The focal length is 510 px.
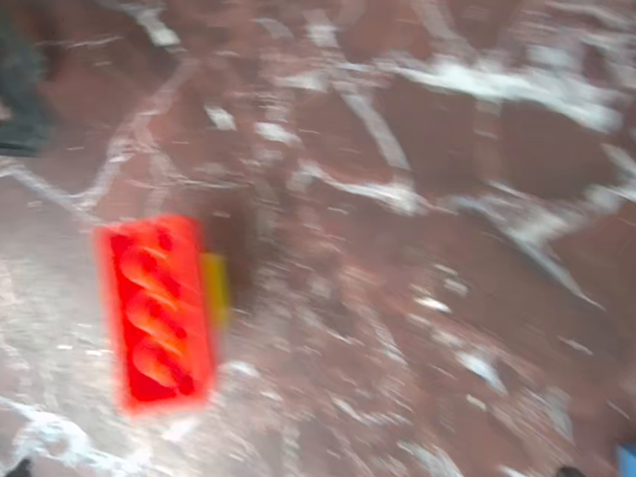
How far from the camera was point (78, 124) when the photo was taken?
0.26 m

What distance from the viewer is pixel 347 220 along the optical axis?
0.886ft

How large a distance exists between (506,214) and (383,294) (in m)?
0.08

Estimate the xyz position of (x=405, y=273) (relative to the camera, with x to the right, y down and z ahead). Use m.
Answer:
(0.045, 0.016, 0.272)

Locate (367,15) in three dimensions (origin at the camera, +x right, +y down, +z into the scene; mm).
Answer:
(26, -112, 268)

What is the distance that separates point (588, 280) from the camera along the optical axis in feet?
0.91

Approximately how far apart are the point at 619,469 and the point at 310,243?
0.19m

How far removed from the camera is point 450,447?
10.84 inches

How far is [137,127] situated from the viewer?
0.863 feet

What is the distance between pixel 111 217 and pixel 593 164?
0.26m

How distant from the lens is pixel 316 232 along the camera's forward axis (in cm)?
26.9

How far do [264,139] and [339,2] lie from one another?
0.08 meters

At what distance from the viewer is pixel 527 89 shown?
0.27 metres

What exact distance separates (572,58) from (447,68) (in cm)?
6.7

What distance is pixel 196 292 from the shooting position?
0.19 metres

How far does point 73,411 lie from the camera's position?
264 mm

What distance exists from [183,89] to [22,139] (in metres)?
0.11

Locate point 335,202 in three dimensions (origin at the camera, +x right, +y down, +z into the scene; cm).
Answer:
(0.8, -1.8, 26.9)
